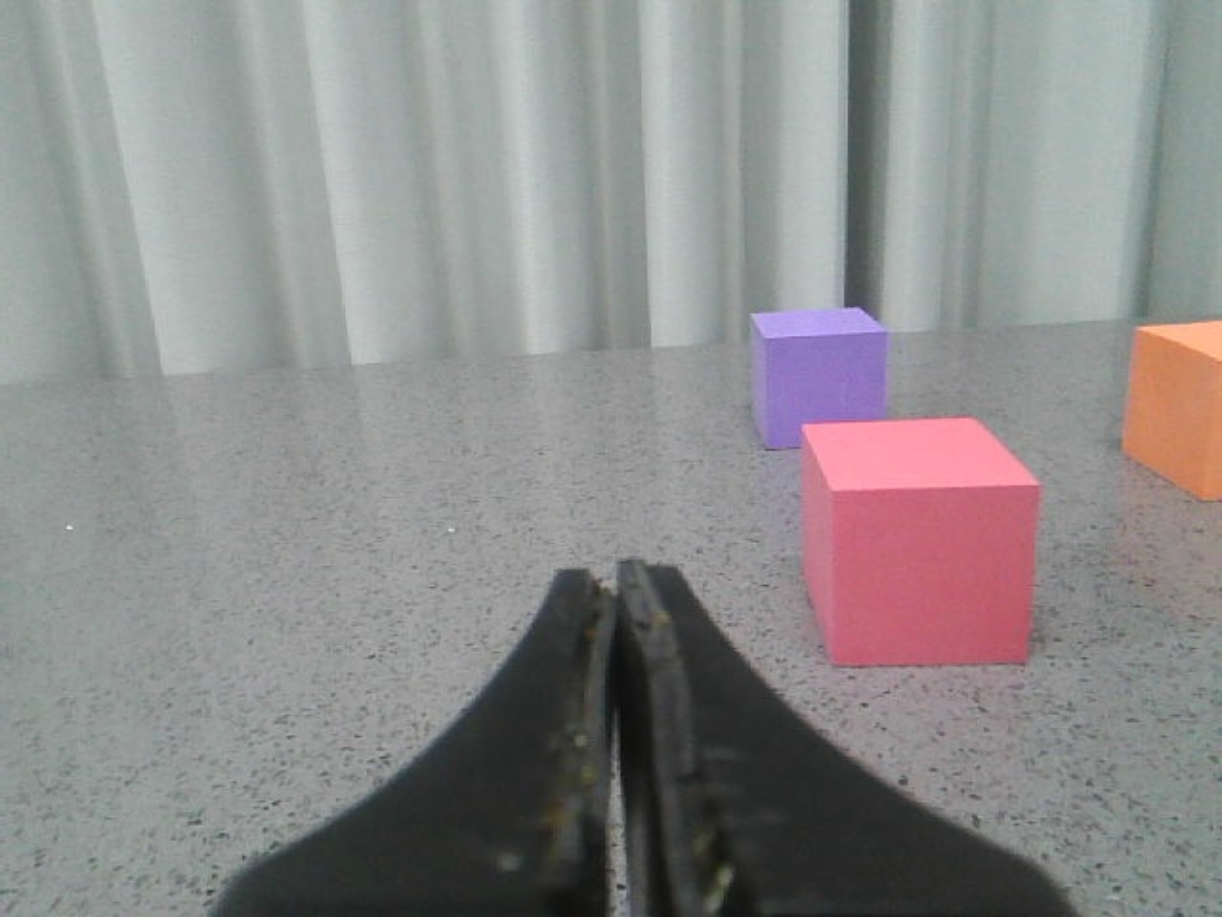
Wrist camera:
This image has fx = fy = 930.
Give me the width of the pinkish-red cube @ x=919, y=507, please. In millimeters, please. Tell me briefly.
Approximately 73 mm.
